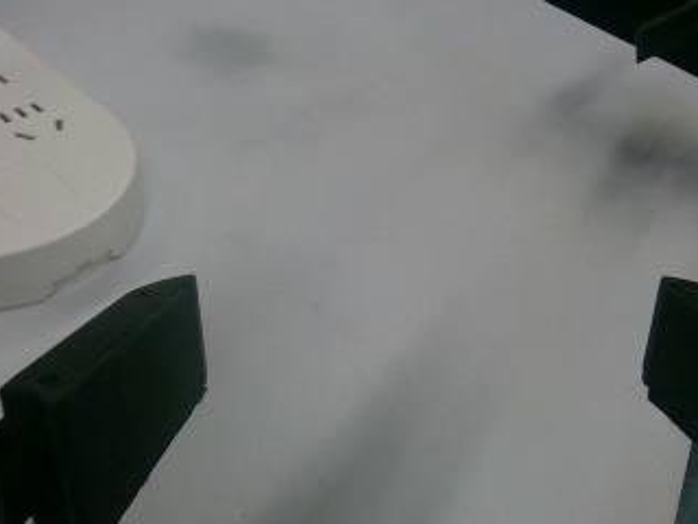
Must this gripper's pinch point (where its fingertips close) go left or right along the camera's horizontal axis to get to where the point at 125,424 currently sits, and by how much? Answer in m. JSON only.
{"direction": "left", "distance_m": 0.049}

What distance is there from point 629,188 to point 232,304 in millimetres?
283

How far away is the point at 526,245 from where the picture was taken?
0.866ft

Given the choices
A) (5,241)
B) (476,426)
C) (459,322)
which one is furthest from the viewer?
(459,322)

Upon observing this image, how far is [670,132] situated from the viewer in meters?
0.387

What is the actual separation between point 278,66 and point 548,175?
0.648 feet

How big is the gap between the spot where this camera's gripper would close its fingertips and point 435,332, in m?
0.107

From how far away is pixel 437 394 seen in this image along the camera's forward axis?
0.195 metres

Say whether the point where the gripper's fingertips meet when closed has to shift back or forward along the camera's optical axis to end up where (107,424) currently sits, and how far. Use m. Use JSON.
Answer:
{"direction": "back", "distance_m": 0.047}

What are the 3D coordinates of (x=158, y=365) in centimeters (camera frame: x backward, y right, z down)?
(-7.6, -3.0, 1.6)

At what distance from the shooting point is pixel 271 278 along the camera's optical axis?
0.707ft

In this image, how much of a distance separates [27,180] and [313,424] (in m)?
0.139

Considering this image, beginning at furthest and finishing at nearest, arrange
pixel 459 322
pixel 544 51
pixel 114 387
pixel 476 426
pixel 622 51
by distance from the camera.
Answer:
pixel 622 51 > pixel 544 51 > pixel 459 322 > pixel 476 426 > pixel 114 387

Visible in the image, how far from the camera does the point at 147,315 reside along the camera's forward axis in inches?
2.97

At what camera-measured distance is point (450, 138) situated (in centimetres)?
31.4

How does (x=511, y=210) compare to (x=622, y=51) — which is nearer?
(x=511, y=210)

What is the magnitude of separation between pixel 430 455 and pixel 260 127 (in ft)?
0.659

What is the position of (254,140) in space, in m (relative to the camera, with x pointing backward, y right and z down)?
(-0.272, -0.053, -0.068)

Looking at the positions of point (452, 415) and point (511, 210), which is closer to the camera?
point (452, 415)

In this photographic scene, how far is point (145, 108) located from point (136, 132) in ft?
0.071

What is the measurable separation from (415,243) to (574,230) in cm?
10.9

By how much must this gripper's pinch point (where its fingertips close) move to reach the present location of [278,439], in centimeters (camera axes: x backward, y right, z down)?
(-5.9, -4.2, 5.6)

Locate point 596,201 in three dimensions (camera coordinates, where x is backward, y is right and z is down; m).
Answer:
(-0.304, 0.165, -0.040)

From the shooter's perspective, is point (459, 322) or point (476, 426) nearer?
point (476, 426)

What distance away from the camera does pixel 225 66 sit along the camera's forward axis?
31.1 cm

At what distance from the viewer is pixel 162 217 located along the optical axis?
8.87 inches

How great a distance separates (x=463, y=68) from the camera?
37.7cm
